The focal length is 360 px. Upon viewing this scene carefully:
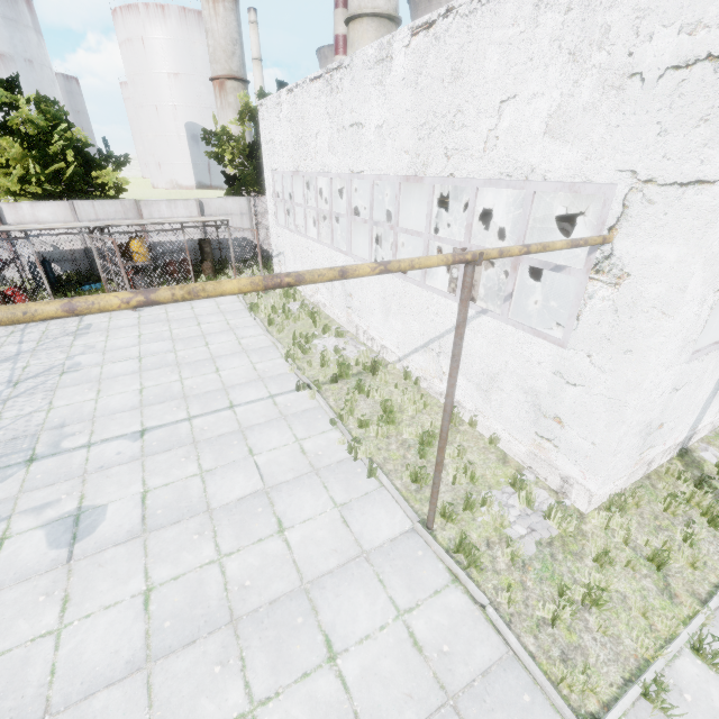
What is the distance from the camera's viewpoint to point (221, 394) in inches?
375

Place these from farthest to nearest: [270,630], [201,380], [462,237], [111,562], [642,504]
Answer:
1. [462,237]
2. [201,380]
3. [642,504]
4. [111,562]
5. [270,630]

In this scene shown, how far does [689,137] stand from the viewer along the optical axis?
13.5ft

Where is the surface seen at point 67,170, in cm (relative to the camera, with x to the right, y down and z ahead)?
(-1471, -955, 1814)

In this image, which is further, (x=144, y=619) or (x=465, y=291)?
(x=144, y=619)

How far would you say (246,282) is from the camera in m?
2.85

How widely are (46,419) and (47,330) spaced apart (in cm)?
647

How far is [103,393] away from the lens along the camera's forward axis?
952cm

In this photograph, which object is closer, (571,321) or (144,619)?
(144,619)

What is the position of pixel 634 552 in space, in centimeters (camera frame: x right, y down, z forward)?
(438, 307, 573)

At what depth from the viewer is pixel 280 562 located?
5516mm

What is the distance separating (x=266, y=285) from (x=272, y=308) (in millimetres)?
12142

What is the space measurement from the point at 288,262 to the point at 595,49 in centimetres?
1479

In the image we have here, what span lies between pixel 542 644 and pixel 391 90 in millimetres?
10758

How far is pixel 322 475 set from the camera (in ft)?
23.2

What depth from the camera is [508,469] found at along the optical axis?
287 inches

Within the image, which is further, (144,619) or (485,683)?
(144,619)

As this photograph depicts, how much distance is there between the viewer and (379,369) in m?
10.3

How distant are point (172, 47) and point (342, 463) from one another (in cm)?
10561

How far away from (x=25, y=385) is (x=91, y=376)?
155 centimetres

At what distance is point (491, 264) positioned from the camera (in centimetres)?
737

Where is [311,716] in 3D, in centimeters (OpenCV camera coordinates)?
(-53, 394, 397)

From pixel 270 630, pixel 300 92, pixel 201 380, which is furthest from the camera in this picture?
pixel 300 92
